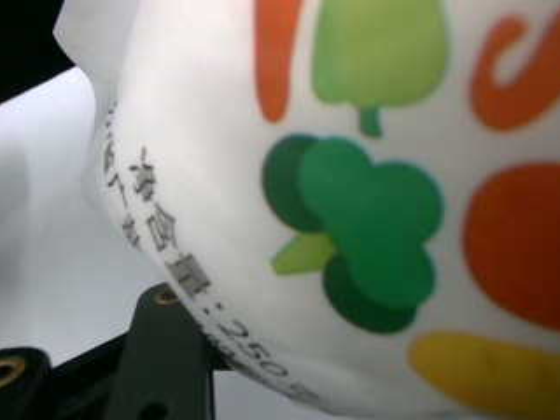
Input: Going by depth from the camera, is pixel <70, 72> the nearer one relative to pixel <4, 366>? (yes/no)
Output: No.
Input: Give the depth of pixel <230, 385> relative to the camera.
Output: Approx. 131 millimeters.
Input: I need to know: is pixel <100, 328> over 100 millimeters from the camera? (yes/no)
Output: Yes.
